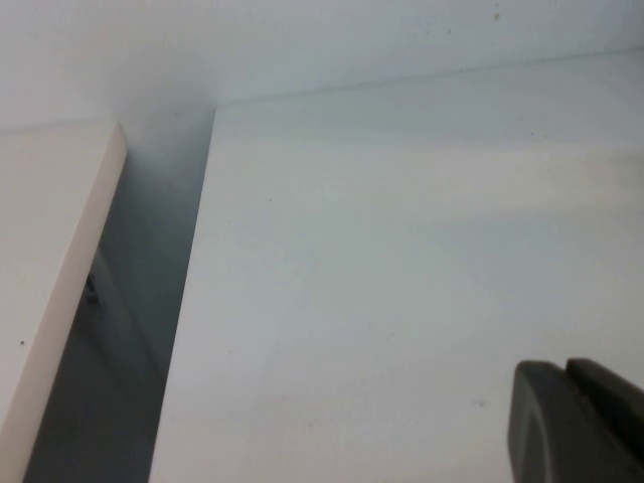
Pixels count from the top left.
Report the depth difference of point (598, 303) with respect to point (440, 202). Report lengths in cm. Around -8.1 centimeters
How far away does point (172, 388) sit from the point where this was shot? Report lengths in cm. Around 29.9 centimeters
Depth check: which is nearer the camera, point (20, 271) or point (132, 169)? Point (20, 271)
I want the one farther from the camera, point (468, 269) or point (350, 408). Point (468, 269)
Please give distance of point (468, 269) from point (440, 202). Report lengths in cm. Around 6.9 centimeters
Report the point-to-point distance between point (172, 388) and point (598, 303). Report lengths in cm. Around 22.8 centimeters
